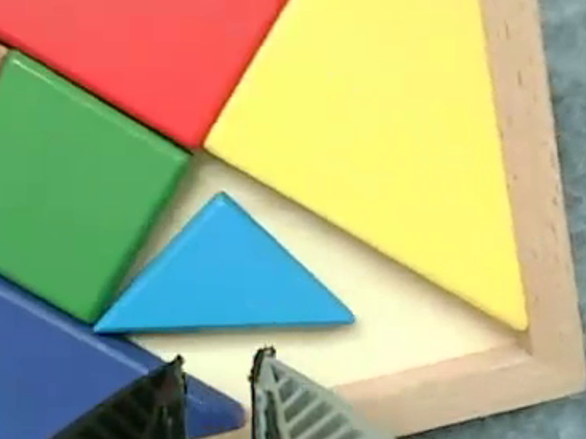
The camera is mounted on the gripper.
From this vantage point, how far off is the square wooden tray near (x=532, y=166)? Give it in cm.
Looking through the camera, the square wooden tray near (x=532, y=166) is about 12.9 centimeters away.
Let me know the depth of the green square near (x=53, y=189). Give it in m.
The range from the camera to the green square near (x=53, y=189) is 0.122 meters.
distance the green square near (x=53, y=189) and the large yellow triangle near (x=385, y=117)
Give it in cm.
Measured point to point, the green square near (x=53, y=189) and the large yellow triangle near (x=385, y=117) are 5.8 centimeters apart.
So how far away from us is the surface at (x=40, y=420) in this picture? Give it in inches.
Along the camera's viewing axis, the surface at (x=40, y=420) is 5.1 inches out.
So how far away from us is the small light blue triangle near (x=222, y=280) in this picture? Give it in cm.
The distance between the lens and the small light blue triangle near (x=222, y=280) is 12.8 centimeters.
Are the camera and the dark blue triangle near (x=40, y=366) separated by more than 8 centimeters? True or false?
true
